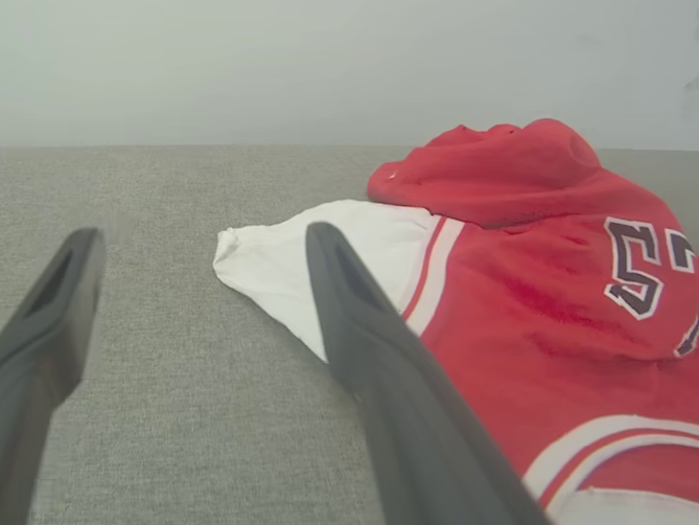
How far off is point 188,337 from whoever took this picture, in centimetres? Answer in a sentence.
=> The range from the camera to point 188,337 is 25.6 cm.
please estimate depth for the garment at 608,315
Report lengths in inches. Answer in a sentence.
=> The garment at 608,315 lies at roughly 11.4 in from the camera.
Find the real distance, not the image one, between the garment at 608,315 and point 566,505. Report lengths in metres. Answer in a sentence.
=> In the real scene, the garment at 608,315 and point 566,505 are separated by 0.098 m, point to point.
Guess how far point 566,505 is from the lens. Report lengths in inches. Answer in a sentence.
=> The depth of point 566,505 is 9.4 in.
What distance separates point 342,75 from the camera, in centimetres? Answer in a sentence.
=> Point 342,75 appears at a camera distance of 61.8 cm.
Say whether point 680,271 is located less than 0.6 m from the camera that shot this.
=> Yep.
